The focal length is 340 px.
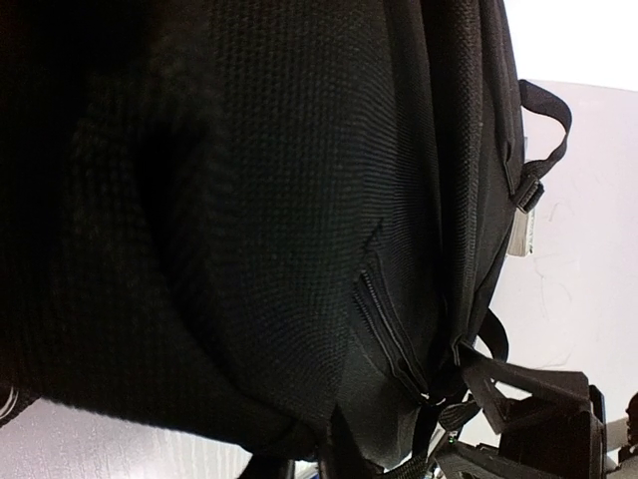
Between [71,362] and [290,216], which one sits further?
[290,216]

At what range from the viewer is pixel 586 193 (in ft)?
1.807

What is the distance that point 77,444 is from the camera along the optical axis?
64 millimetres

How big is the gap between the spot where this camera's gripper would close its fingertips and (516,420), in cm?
15.1

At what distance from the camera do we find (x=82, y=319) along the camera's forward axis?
4.0cm

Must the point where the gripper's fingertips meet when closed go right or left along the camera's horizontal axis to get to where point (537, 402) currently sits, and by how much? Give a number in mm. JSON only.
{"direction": "right", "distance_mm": 130}

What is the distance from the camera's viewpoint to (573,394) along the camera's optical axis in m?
0.132

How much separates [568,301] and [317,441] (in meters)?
0.743

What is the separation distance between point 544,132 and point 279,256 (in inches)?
31.08

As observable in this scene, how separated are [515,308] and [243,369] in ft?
2.461

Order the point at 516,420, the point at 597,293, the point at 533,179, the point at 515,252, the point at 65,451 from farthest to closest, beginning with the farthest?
the point at 597,293 > the point at 515,252 > the point at 533,179 > the point at 516,420 > the point at 65,451

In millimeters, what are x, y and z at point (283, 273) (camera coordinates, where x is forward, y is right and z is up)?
(63, -5, -8)

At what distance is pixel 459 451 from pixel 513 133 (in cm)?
19.0

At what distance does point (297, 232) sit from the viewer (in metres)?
0.063

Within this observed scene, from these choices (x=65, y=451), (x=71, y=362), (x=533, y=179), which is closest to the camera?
(x=71, y=362)

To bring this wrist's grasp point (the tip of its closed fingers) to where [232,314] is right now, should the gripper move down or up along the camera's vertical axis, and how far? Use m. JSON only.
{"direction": "up", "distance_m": 0.038}

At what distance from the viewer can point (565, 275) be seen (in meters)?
0.574

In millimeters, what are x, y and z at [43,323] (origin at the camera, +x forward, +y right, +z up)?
(37, -38, -13)

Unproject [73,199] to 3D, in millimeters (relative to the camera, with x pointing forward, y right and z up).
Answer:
(38, -32, 5)

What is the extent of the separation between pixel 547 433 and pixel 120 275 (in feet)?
0.706

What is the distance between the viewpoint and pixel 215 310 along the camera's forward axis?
5.3 centimetres

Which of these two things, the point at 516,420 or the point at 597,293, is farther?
the point at 597,293

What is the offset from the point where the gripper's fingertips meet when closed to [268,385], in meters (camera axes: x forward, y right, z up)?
(-0.031, -0.009, 0.021)

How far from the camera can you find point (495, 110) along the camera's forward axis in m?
0.165

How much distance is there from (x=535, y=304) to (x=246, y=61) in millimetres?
770

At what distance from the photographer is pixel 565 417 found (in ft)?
0.446

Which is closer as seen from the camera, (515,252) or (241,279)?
(241,279)
